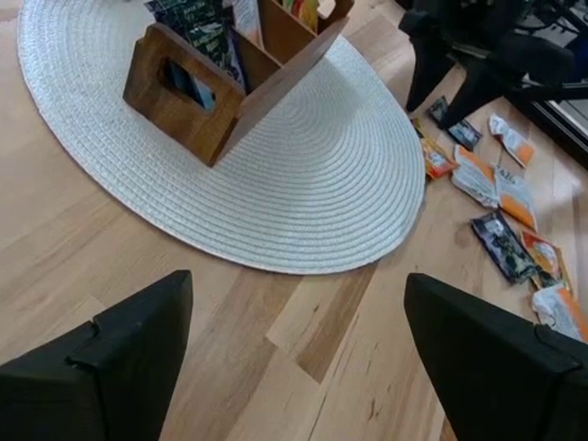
<question>Right or left: which way to slide the gripper toward the dark packet @ (511, 257)?</question>
<answer>right</answer>
<question>Would a 10 centimetres advance of the TCP along its approach vector fall short of the dark packet @ (511, 257)? Return a boolean.</question>
<answer>true</answer>
